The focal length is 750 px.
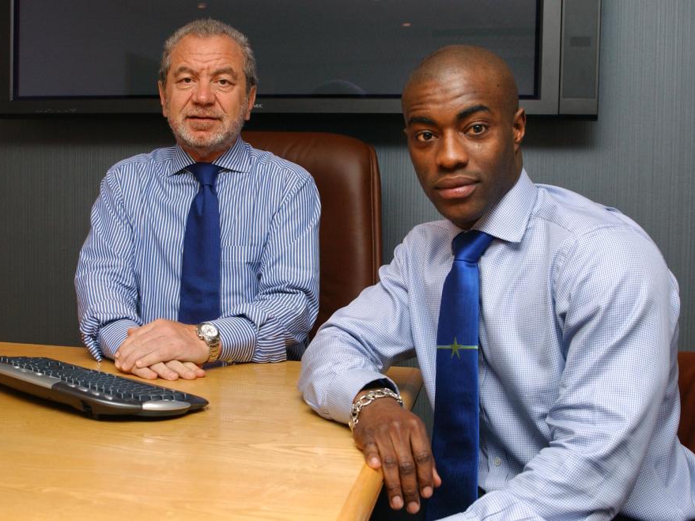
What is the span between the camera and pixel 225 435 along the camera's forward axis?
2.93 ft

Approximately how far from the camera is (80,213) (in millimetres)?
2338

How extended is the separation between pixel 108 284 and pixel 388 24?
102 cm

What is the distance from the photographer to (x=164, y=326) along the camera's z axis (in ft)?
4.18

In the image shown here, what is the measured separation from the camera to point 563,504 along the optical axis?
844mm

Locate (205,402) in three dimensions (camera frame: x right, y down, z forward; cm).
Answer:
(-19, 19, 100)

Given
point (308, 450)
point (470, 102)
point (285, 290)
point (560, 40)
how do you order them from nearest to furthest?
1. point (308, 450)
2. point (470, 102)
3. point (285, 290)
4. point (560, 40)

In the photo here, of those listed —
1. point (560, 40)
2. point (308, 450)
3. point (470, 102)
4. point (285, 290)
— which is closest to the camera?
point (308, 450)

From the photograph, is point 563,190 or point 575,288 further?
point 563,190

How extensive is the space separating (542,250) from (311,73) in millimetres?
1187

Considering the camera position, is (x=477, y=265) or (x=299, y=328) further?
(x=299, y=328)

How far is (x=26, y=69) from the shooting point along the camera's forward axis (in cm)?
223

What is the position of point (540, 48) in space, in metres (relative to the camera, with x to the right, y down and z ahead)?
(0.49, -0.54, 1.92)

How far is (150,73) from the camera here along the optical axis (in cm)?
213

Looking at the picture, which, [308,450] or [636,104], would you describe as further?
[636,104]

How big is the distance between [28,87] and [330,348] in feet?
5.23

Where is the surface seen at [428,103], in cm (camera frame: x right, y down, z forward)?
(12, -22, 106)

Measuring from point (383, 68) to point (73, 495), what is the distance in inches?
61.5

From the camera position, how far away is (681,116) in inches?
77.5

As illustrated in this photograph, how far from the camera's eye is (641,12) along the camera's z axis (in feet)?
6.44

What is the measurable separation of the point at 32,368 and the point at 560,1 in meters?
1.53

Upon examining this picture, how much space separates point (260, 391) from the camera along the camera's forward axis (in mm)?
1138

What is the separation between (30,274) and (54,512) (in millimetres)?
1913
